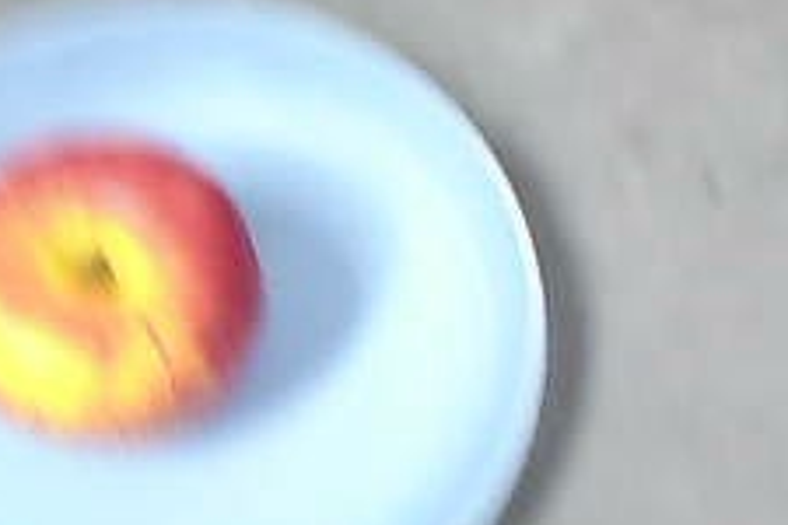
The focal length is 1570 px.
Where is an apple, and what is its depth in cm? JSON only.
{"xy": [99, 271], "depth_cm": 33.9}
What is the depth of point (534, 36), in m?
0.465
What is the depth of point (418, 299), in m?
0.419
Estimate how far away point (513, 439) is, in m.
0.390
